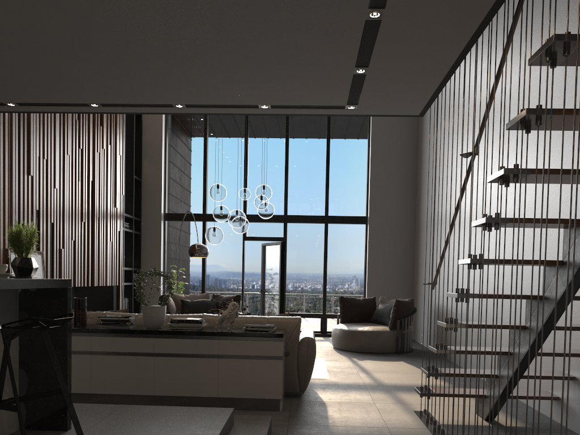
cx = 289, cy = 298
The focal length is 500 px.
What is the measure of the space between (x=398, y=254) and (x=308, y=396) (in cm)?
586

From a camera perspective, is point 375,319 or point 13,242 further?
point 375,319

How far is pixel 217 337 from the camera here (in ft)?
14.5

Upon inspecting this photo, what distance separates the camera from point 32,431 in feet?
9.64

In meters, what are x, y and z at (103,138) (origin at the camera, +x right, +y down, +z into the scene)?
(-2.97, -2.54, 7.89)

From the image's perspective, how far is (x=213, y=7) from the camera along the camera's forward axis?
2.69 meters

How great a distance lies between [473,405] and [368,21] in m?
3.51

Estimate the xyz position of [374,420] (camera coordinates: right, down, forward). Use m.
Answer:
(0.71, 1.03, 4.19)

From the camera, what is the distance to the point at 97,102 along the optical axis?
423 centimetres

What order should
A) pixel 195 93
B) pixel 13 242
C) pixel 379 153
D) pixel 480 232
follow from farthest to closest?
pixel 379 153, pixel 480 232, pixel 195 93, pixel 13 242

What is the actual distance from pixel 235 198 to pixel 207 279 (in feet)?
5.96

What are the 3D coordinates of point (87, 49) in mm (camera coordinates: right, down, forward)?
(-1320, -1621, 3233)

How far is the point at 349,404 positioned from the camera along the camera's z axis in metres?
4.71

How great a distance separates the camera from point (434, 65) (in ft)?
11.0

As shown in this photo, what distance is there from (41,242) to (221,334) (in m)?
3.22

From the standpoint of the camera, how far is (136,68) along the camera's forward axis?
351 centimetres

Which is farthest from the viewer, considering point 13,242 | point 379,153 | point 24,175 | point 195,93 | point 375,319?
point 379,153

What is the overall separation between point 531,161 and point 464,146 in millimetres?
2306

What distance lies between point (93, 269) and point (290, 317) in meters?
4.21

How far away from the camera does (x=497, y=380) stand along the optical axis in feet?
13.1

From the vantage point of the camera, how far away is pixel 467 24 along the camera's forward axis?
9.23 feet

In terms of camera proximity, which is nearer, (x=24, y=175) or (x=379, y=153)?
(x=24, y=175)

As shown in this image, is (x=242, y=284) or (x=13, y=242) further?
(x=242, y=284)
